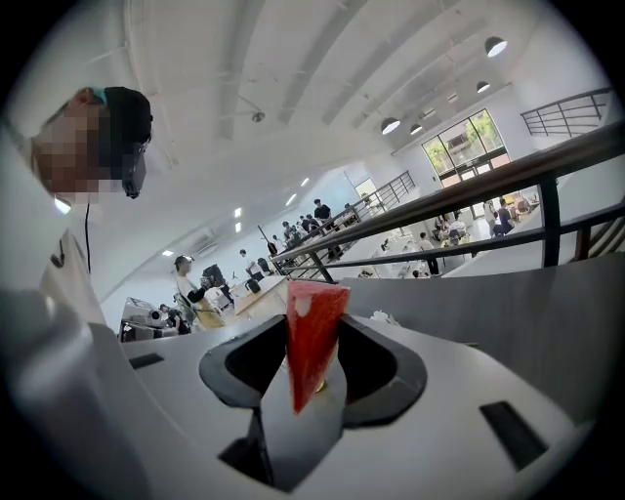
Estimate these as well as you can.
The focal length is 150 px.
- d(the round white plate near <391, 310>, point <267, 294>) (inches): no round white plate visible
- camera-to-slice distance (inches): 3.2
- measured distance point <426, 331> to point <421, 329> (inches): 0.6
